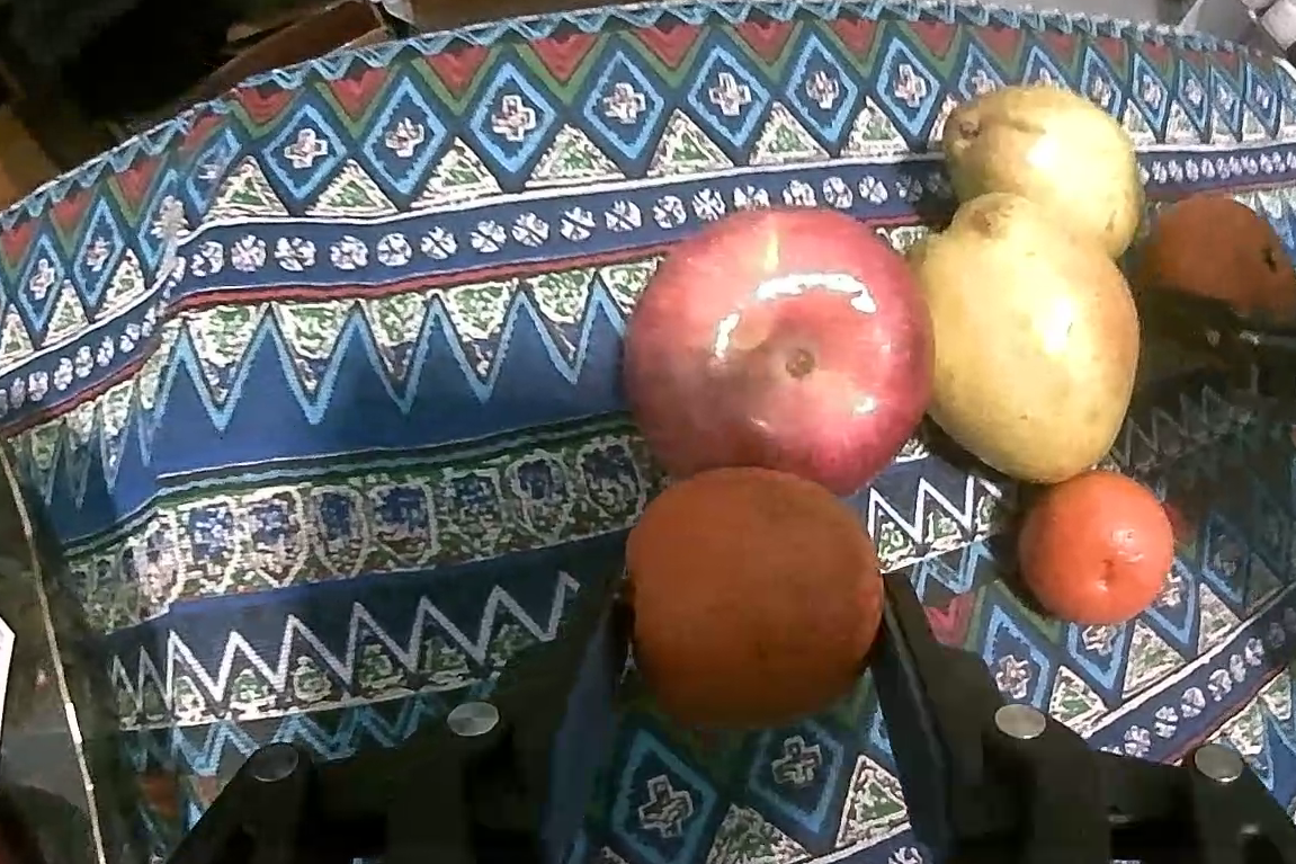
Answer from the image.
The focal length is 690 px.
- Would the smaller orange fruit @ [1093, 546] take up less of the picture if it were relocated to the small orange fruit @ [756, 582]'s position?
Options: yes | no
- no
- If paint floods the photo upward from the bottom, does the red apple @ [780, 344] stay clear of it longer than the smaller orange fruit @ [1093, 546]?
Options: no | yes
- yes
- With y measured downward from the top of the image, whose center has the lower y number, the small orange fruit @ [756, 582] or the red apple?
Options: the red apple | the small orange fruit
- the red apple
- Would pulling the smaller orange fruit @ [1093, 546] to the left bring it closer to the centre of the photo?
Options: no | yes
- yes
- Suppose the picture is mirrored top-to-bottom. Is the smaller orange fruit @ [1093, 546] then to the right or left of the red apple?
Options: left | right
- right
